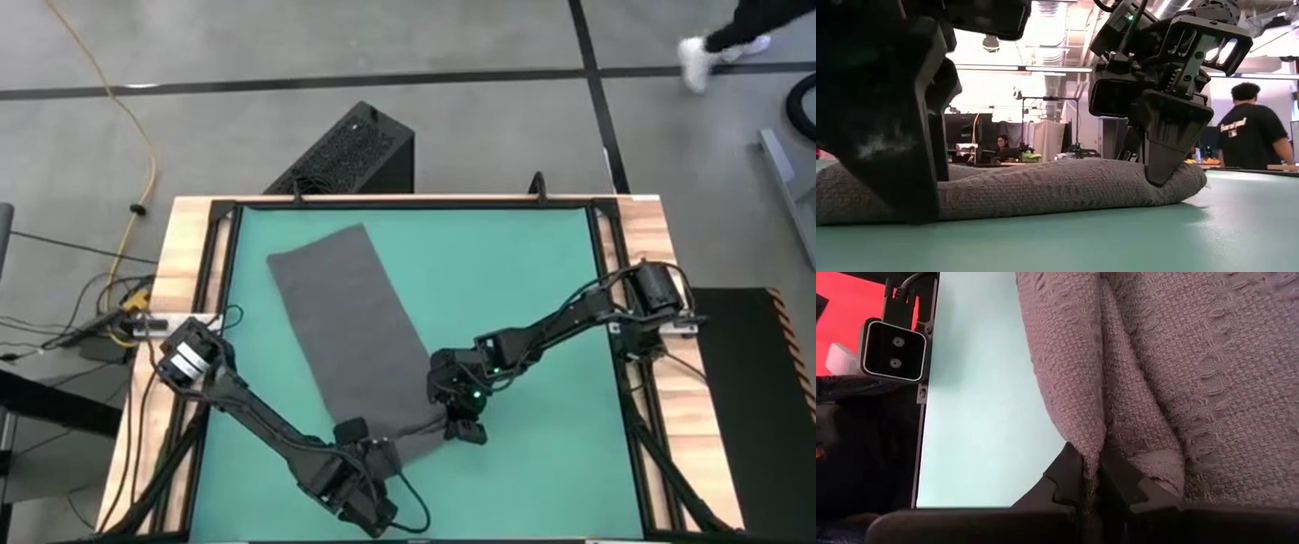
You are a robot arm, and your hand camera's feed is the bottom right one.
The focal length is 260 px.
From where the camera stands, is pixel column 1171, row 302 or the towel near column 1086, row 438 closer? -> The towel near column 1086, row 438
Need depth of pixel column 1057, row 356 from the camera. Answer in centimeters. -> 10.8 centimeters
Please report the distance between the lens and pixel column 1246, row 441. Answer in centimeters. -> 10.5 centimeters
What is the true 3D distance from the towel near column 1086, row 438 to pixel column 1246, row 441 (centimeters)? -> 6.7 centimeters
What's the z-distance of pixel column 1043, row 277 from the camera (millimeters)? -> 119 millimeters
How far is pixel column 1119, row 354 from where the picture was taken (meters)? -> 0.118 meters
